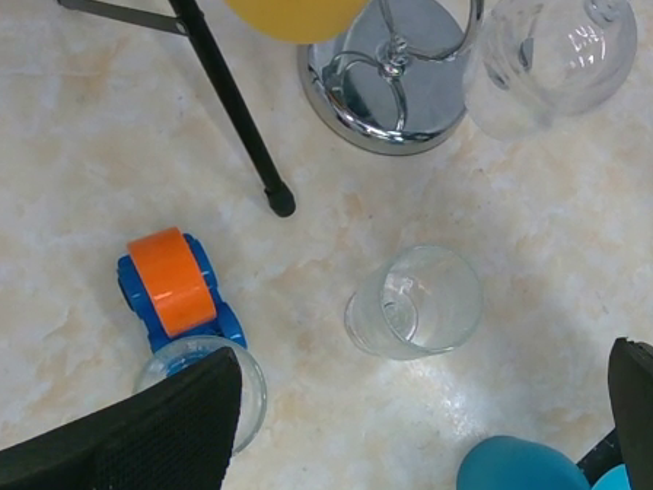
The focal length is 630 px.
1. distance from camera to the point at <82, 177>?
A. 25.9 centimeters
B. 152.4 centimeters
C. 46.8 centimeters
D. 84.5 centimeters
C. 46.8 centimeters
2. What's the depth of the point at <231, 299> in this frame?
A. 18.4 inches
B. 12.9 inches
A. 18.4 inches
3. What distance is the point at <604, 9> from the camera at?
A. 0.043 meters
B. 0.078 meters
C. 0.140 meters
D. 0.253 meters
D. 0.253 meters
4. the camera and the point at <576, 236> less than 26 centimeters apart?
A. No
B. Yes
A. No
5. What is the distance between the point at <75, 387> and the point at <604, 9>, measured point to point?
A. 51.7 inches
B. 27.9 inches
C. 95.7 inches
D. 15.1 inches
D. 15.1 inches
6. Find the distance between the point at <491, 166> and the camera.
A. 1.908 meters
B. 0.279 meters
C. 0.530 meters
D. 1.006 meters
C. 0.530 meters
